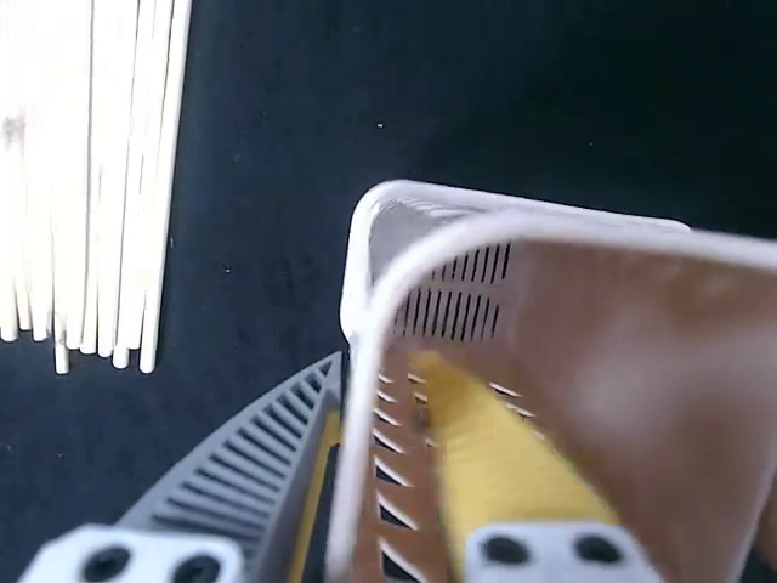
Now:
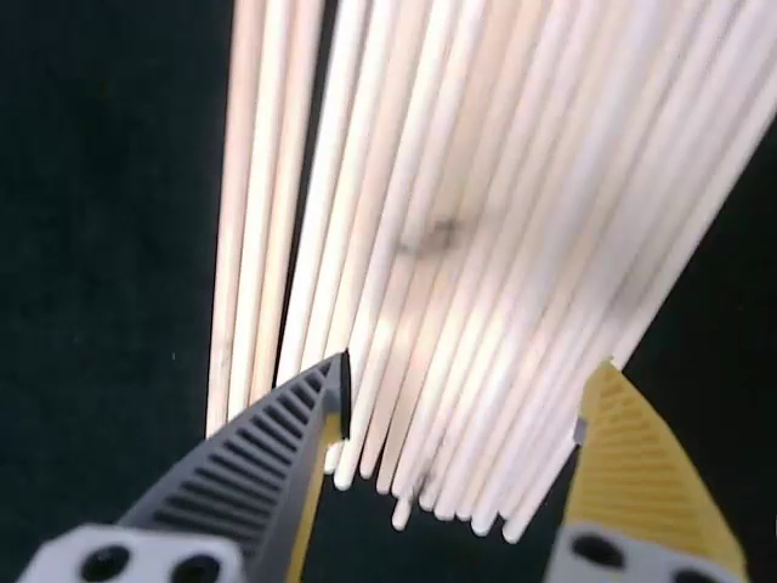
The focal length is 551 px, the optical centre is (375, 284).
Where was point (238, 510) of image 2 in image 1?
on the gripper
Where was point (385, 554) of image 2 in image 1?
[58, 399]
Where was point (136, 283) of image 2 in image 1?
out of view
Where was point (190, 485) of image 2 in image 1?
on the gripper
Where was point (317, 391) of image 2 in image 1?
on the gripper
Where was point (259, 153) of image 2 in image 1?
out of view
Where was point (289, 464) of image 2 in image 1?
on the gripper
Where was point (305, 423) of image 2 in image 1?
on the gripper
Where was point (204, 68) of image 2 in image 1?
out of view
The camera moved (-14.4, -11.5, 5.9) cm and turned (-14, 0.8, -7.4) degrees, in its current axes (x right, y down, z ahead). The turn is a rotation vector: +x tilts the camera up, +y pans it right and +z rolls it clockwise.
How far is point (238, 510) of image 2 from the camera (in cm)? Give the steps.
Same point in image 1: it moves with the camera, so can't triangulate
Depth by eye ≈ 8.5 cm
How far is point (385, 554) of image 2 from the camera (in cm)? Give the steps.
Same point in image 1: (58, 399)
Lens distortion: small
Corrected for the turn = (58, 399) rotated by (14, -0.8, 7.4) degrees = (48, 222)
Disparity in x = 48 − 385 = -337 px
Pixels from centre = 48 − 375 = -327 px
Depth = (focal length × move right − pixels from centre × move ahead) ÷ disparity = (551 × (-14.4) − (-327) × 5.9) ÷ (-337) = (-7934.4 − (-1929.3)) ÷ (-337) = -6005.1 ÷ (-337) = 17.8 cm
